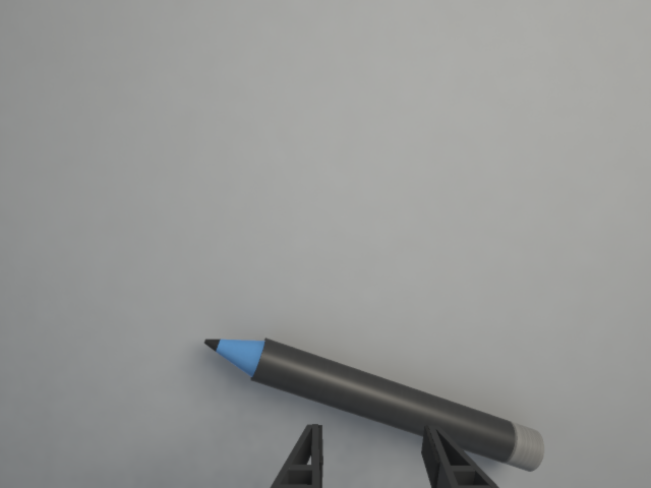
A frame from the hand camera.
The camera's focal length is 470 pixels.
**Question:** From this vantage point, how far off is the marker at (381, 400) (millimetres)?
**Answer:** 175

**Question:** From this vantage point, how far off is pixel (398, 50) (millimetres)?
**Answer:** 151

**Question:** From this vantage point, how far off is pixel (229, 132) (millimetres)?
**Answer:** 159

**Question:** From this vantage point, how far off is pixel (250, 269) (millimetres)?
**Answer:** 174

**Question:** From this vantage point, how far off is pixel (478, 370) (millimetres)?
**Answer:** 189

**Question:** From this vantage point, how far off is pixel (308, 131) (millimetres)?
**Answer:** 159

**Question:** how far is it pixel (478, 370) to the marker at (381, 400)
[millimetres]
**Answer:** 43

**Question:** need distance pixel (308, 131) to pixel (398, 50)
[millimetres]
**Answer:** 38

